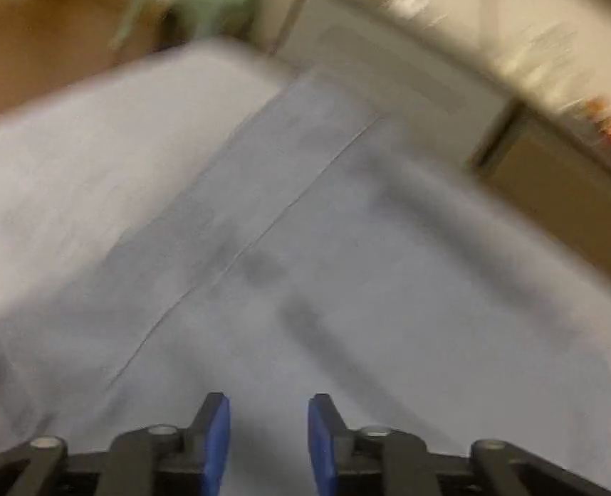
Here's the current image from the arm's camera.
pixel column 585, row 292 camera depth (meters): 0.410
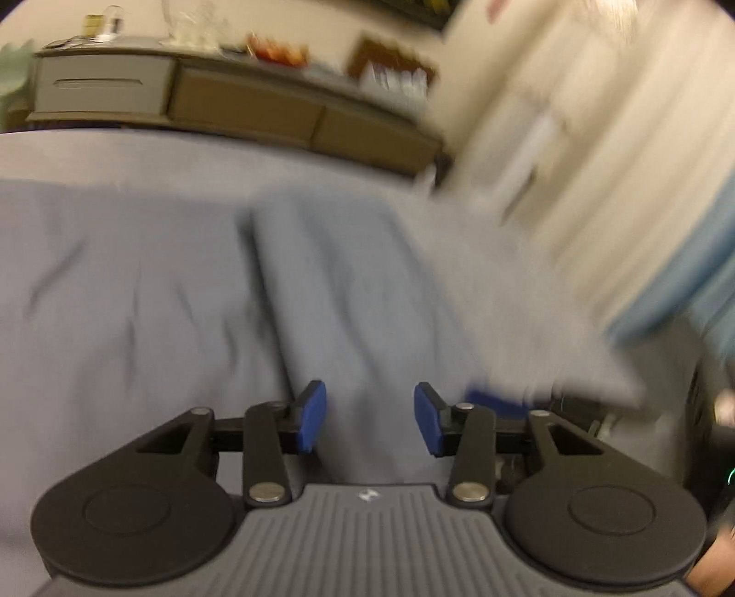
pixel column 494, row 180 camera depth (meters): 1.574
